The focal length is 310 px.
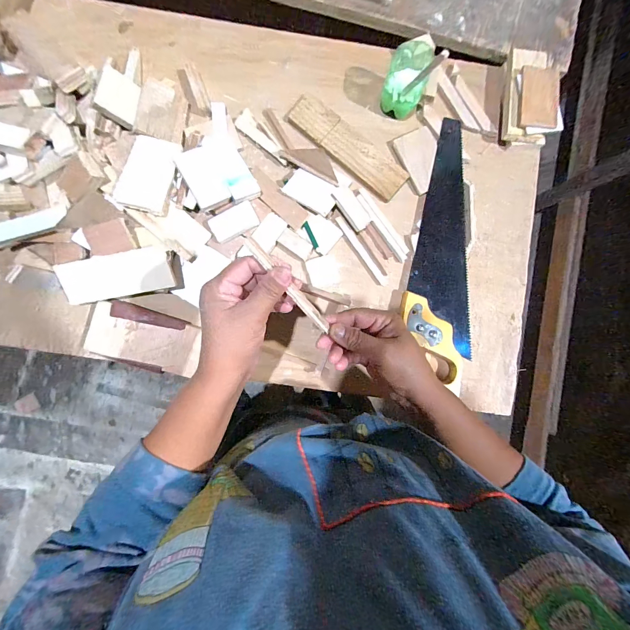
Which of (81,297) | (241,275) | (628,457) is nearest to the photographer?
(241,275)

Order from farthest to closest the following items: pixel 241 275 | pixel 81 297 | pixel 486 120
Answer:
pixel 486 120, pixel 81 297, pixel 241 275

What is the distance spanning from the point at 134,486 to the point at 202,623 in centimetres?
13.3

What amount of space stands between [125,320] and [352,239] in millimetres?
338

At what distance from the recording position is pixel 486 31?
486 mm

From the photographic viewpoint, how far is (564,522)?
0.930 feet

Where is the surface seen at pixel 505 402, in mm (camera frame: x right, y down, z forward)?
(281, 129, 457)

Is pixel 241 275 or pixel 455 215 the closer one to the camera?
pixel 241 275

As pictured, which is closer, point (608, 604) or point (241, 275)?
point (608, 604)

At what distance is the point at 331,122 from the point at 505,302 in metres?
0.375

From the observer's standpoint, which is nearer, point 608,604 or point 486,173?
point 608,604

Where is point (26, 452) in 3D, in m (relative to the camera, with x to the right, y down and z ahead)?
(-1.079, 0.513, 1.160)

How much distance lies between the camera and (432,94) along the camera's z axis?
0.477 meters

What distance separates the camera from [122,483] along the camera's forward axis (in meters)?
0.264

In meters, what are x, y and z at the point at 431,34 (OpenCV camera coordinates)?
(0.180, -0.433, 0.479)

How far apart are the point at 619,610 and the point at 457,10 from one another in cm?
71.0

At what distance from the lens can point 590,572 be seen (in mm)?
184

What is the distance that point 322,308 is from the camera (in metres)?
0.454

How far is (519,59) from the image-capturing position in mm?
465

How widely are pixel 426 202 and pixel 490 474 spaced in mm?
366

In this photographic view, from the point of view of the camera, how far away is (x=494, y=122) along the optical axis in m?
0.498

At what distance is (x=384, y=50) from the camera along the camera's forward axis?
0.483 metres

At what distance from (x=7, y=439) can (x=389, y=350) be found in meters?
1.543
